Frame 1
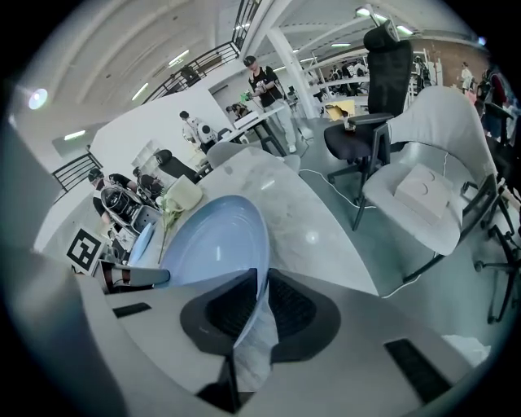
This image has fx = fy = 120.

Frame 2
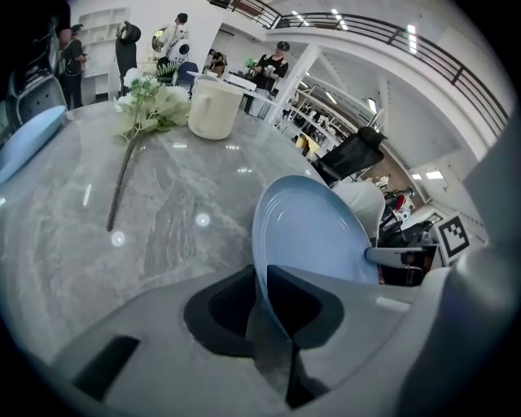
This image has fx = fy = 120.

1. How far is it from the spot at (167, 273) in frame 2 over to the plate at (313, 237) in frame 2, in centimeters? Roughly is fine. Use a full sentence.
A straight line from the spot at (167, 273) in frame 2 to the plate at (313, 237) in frame 2 would be 18 centimetres long.
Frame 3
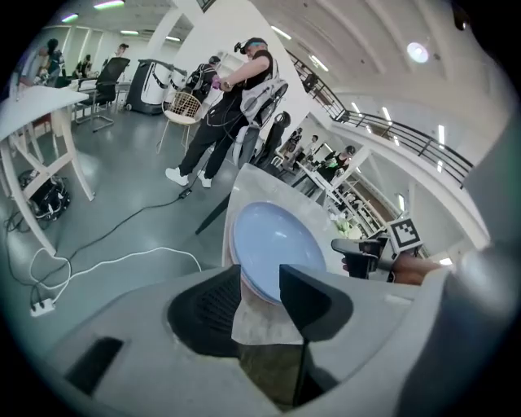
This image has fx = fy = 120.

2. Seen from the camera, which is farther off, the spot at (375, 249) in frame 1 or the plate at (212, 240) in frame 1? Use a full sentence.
Of the spot at (375, 249) in frame 1 and the plate at (212, 240) in frame 1, the more remote from the camera is the spot at (375, 249) in frame 1.
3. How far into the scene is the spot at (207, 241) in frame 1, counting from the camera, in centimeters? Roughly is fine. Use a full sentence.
The z-distance from the camera to the spot at (207, 241) in frame 1 is 19 centimetres.
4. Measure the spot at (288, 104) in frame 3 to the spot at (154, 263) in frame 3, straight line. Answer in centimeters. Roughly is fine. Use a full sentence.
The spot at (288, 104) in frame 3 and the spot at (154, 263) in frame 3 sit about 407 centimetres from each other.
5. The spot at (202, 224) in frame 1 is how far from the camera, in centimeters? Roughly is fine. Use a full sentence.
Seen from the camera, the spot at (202, 224) in frame 1 lies at a depth of 21 centimetres.
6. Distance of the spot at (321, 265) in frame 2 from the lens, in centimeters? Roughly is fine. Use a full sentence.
The spot at (321, 265) in frame 2 has a depth from the camera of 15 centimetres.
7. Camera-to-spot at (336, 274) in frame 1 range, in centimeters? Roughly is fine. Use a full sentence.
The spot at (336, 274) in frame 1 appears at a camera distance of 10 centimetres.
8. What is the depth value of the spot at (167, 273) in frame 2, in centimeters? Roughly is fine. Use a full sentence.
From where the picture was taken, the spot at (167, 273) in frame 2 is about 8 centimetres away.
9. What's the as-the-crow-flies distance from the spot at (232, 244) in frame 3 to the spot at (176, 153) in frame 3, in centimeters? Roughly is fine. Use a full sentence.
The distance from the spot at (232, 244) in frame 3 to the spot at (176, 153) in frame 3 is 181 centimetres.
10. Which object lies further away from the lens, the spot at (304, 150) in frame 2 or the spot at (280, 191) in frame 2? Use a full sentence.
Between the spot at (304, 150) in frame 2 and the spot at (280, 191) in frame 2, the one lying at greater depth is the spot at (304, 150) in frame 2.
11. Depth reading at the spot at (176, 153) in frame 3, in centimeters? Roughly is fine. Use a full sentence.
From the lens, the spot at (176, 153) in frame 3 is about 141 centimetres away.
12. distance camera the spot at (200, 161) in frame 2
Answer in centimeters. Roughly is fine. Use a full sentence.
The range from the camera to the spot at (200, 161) in frame 2 is 17 centimetres.
